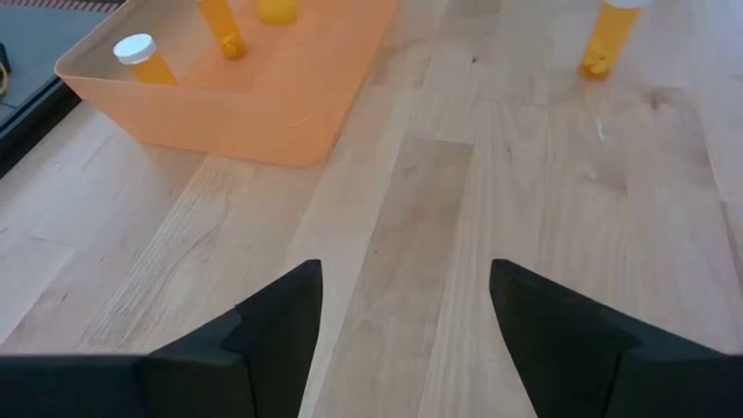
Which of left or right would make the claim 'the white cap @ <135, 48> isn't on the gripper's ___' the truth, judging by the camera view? Right
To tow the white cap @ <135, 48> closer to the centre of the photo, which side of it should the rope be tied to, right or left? Right
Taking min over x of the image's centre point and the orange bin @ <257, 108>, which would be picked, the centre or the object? The object
